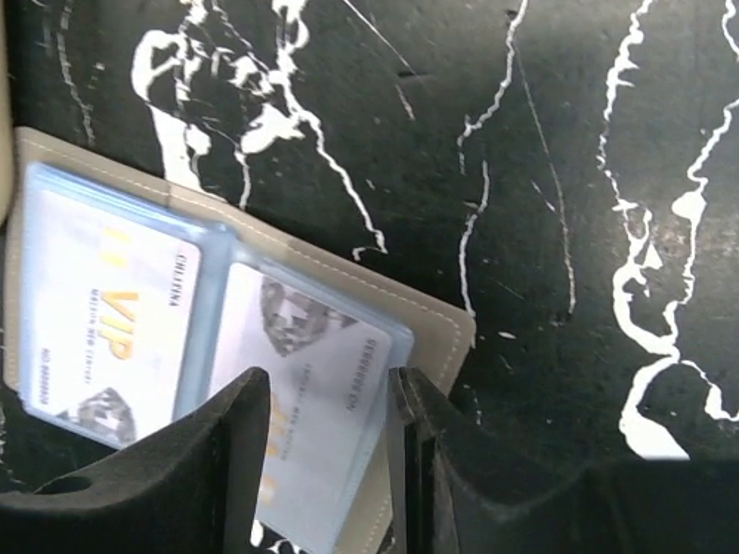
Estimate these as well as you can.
Between point (249, 245) and point (646, 151), the one that lies farther from the camera is point (249, 245).
By my estimate, point (413, 213) is 164 millimetres from the camera.
The actual distance between point (340, 290) and point (413, 213) is close to 30 millimetres.
Point (340, 290) sits 167 millimetres from the camera.
